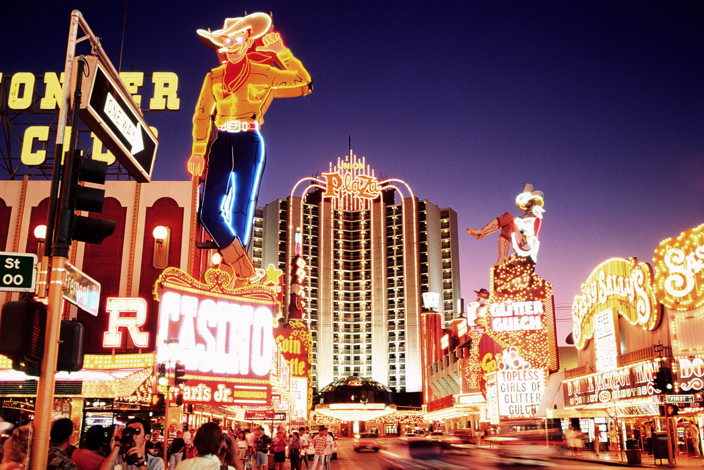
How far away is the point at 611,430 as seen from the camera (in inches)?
1403

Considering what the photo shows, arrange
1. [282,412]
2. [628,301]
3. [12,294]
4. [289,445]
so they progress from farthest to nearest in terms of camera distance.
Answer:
1. [282,412]
2. [628,301]
3. [289,445]
4. [12,294]

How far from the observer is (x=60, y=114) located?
6637 millimetres

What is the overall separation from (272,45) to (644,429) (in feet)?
95.7

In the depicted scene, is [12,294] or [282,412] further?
[282,412]

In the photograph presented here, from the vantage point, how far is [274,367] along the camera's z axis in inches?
1257

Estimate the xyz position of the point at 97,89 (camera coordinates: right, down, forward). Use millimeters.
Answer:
(-2675, -1525, 6539)

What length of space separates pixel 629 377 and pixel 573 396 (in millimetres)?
8689

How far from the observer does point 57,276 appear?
19.9 ft

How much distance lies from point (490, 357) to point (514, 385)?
339cm

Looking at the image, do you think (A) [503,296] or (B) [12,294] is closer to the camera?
(B) [12,294]

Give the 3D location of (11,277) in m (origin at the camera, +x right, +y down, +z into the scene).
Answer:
(-3.29, 0.41, 6.00)

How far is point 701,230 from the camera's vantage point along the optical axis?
85.0 feet

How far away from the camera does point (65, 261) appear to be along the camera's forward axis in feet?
20.3

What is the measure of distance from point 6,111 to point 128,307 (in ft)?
44.4

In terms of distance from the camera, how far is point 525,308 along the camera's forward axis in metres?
43.6

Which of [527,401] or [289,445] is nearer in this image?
[289,445]

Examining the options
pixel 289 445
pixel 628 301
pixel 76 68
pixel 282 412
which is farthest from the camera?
pixel 282 412

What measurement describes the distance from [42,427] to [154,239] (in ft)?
78.7

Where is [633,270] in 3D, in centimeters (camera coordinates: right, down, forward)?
(1391, 176, 3073)

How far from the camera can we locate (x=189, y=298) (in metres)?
26.6

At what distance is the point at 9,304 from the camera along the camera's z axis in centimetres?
564

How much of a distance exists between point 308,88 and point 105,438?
95.5 ft
